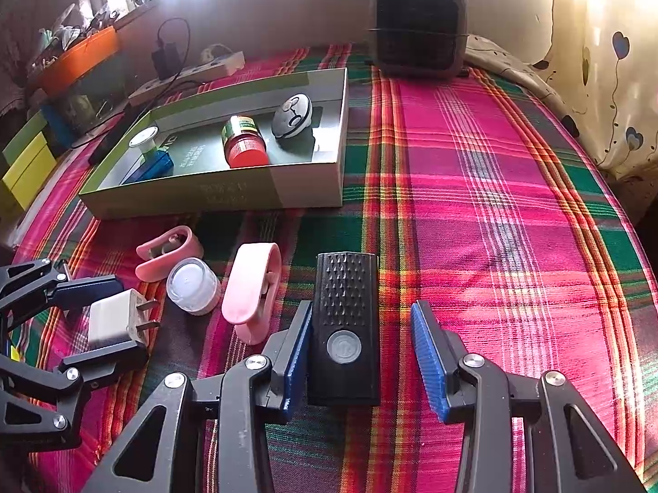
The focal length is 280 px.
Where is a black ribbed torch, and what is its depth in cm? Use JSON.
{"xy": [346, 324], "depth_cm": 10.6}
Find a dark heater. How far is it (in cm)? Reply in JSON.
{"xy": [418, 23], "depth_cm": 24.7}
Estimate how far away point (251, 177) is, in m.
0.149
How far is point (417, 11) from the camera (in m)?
0.235
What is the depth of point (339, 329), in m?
0.105
